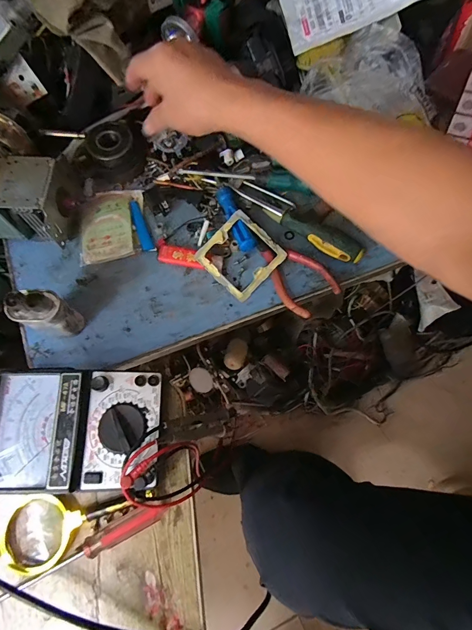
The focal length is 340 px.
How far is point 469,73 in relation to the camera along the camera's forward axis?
1.363 feet

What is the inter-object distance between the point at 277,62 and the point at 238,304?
1.046 feet

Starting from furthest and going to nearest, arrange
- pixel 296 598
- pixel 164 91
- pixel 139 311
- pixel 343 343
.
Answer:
pixel 343 343, pixel 139 311, pixel 164 91, pixel 296 598

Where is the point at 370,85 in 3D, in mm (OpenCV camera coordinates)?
(168, -287, 426)

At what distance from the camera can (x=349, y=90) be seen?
433 mm

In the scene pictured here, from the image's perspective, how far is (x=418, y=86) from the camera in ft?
1.287

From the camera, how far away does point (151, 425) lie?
32.7cm

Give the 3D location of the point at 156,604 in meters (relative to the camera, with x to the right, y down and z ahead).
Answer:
(-0.074, 0.271, 0.319)

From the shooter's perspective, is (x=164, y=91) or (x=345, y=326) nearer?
(x=164, y=91)

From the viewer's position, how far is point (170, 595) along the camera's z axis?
32.0 centimetres

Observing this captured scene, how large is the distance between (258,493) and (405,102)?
486 millimetres

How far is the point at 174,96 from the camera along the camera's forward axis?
344mm

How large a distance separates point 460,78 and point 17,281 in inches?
23.65

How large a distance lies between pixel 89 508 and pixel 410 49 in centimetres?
61.8

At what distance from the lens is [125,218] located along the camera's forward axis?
438 mm

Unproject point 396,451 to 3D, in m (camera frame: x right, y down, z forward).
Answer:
(0.406, 0.343, 0.857)

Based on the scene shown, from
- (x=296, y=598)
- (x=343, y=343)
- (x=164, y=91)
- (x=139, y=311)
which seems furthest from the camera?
(x=343, y=343)

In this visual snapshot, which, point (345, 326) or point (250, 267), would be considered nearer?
point (250, 267)

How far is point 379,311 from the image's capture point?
76.8 centimetres

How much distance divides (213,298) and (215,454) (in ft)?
1.560

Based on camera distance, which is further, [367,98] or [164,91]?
[367,98]

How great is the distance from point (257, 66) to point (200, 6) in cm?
10.3

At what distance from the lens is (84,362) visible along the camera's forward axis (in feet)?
1.269
